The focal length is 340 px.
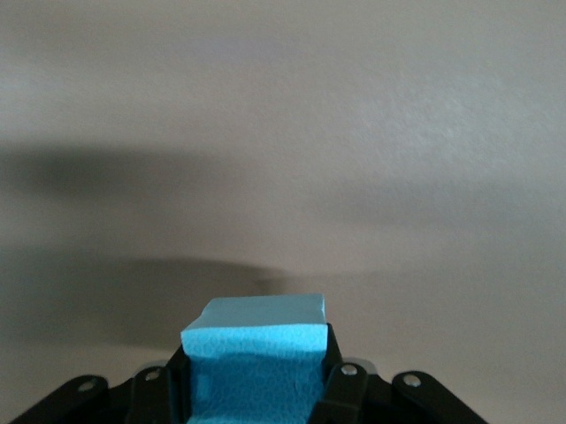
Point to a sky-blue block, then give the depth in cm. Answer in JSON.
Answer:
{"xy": [257, 341], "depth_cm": 12.4}

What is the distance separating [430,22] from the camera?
0.206 m

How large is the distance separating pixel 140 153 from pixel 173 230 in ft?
0.177

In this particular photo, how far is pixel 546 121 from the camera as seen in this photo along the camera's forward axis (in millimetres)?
218

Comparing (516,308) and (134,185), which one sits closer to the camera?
(134,185)

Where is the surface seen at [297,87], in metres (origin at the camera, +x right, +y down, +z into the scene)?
(0.008, -0.078, 0.212)

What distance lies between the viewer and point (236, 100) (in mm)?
213

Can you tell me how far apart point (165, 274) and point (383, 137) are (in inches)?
6.74

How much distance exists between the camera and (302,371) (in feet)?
0.403

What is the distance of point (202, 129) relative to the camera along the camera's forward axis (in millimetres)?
216

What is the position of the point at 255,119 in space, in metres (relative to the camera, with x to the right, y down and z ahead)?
(-0.019, -0.059, 0.215)

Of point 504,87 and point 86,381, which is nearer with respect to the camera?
point 86,381

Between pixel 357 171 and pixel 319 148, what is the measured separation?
2.9 centimetres

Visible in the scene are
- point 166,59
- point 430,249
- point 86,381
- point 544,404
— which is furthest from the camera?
point 544,404

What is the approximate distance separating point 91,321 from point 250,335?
0.172 m

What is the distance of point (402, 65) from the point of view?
0.692ft

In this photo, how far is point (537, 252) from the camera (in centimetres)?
23.5

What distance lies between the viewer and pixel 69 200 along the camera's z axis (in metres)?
0.223
